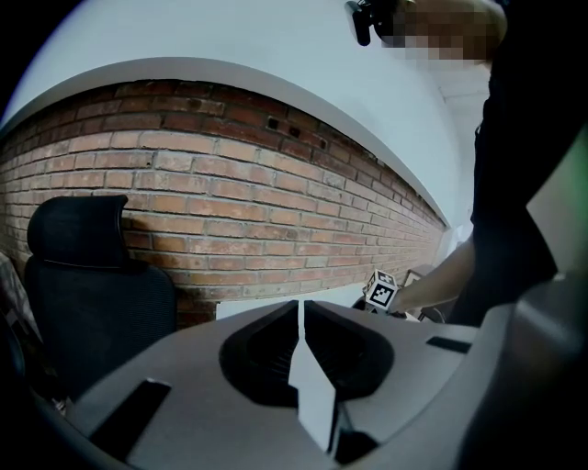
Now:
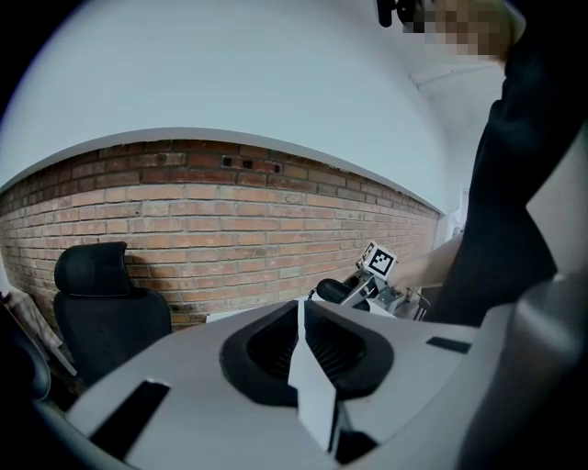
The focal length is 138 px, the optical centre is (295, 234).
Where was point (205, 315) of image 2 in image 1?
[214, 303]
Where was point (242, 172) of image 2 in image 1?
[287, 139]
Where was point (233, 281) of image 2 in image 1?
[256, 264]
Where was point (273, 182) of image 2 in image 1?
[317, 158]
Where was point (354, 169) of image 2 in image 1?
[391, 162]
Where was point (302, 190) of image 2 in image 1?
[343, 174]
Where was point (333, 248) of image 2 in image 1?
[360, 241]
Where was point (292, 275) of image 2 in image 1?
[318, 265]
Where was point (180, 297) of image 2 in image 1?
[186, 279]
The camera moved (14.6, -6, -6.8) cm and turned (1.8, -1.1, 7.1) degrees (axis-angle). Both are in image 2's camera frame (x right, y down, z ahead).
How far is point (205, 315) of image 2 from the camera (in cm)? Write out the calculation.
Same point in image 1: (214, 303)
Lens distortion: too large to triangulate
Estimated depth ≈ 50.7 cm
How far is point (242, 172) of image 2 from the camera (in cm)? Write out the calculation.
Same point in image 1: (287, 139)
Lens distortion: too large to triangulate
Estimated depth ≈ 48.3 cm
